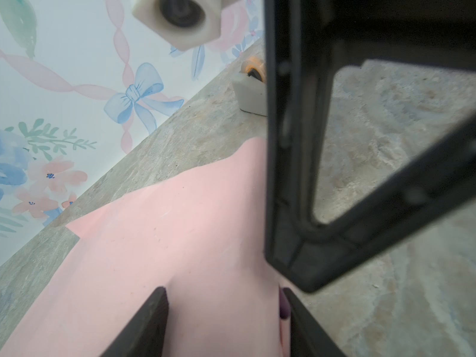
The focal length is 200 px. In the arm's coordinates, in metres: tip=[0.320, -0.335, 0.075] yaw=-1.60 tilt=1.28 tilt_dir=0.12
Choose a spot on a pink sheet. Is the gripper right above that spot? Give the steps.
Pink sheet: at (175, 247)
Going straight down, the gripper lands at: (226, 294)
Gap right in the image ≈ -0.022 m
Gap up in the image ≈ 0.021 m
Image right, in the arm's axes = (cos(yaw), sin(yaw)) = (cos(-1.60), sin(-1.60)) = (-0.029, -1.000)
Image up, in the arm's axes = (-sin(yaw), cos(yaw)) = (1.000, -0.029)
Move = gap right × image right + gap up × image up = -0.022 × (-0.029, -1.000) + 0.021 × (1.000, -0.029) = (0.022, 0.021) m
New position = tip + move = (0.320, -0.335) + (0.022, 0.021) = (0.342, -0.314) m
Distance to move = √(0.022² + 0.021²) = 0.030 m
Lined up (within 0.02 m)? 0.030 ≥ 0.02, so no
